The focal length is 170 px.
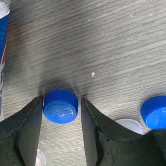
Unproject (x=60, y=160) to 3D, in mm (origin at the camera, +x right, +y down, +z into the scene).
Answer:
(-28, 97, 211)

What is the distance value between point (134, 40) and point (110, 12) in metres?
0.025

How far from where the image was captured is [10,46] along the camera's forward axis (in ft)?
0.393

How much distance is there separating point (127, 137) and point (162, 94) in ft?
0.288

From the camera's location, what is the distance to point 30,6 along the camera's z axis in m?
0.104

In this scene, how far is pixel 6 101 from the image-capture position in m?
0.152

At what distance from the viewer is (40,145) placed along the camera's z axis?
193 millimetres

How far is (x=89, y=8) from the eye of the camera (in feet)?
0.345

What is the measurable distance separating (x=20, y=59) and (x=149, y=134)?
112mm

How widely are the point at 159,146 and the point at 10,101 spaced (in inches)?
5.66

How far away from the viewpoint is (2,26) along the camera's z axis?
82mm

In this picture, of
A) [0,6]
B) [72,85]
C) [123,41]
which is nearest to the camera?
[0,6]

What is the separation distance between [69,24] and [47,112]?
7.3 centimetres

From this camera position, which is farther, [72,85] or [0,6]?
[72,85]

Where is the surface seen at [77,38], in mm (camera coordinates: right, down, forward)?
(-4, -30, 117)

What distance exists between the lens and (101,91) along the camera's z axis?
14.4 cm

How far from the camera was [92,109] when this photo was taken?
0.115 m

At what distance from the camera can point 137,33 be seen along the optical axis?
4.55 inches

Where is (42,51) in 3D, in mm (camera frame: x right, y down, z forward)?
(-29, -23, 122)

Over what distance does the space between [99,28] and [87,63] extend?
27 mm

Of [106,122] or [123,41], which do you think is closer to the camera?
[106,122]

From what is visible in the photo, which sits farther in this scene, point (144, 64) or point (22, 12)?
point (144, 64)

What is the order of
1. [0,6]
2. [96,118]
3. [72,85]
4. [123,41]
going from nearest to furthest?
[0,6] < [96,118] < [123,41] < [72,85]
